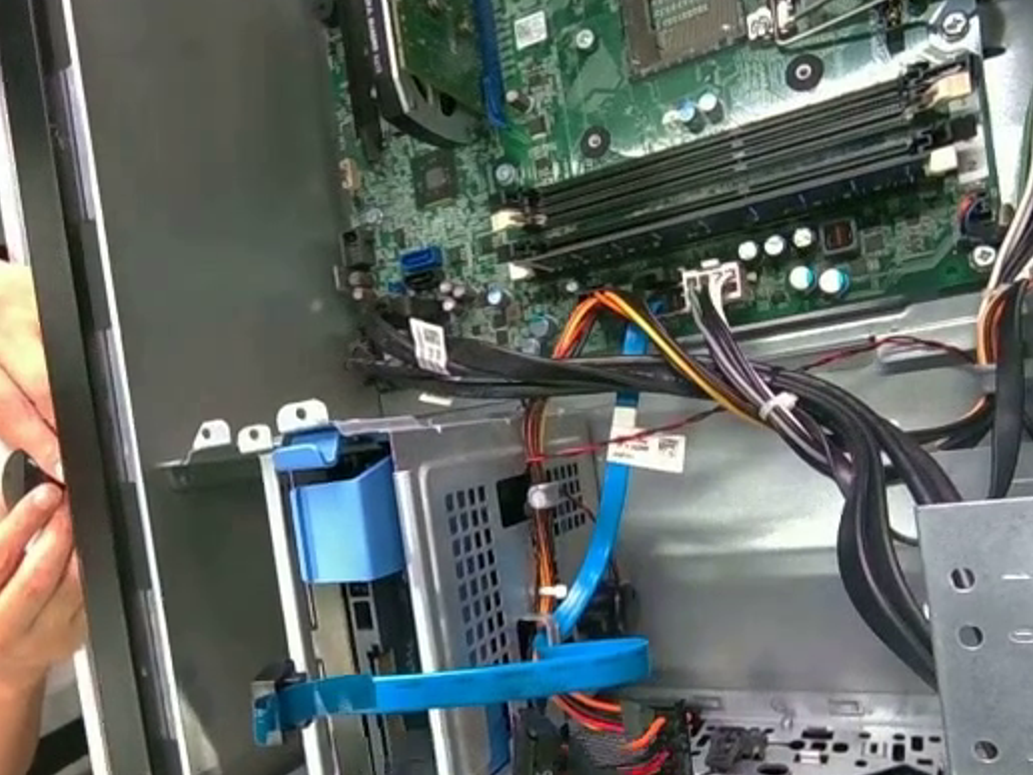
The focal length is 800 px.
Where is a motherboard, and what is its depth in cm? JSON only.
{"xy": [761, 135], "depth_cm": 26.8}
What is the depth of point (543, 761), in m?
0.160
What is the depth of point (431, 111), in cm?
28.3
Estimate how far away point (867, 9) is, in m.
0.252
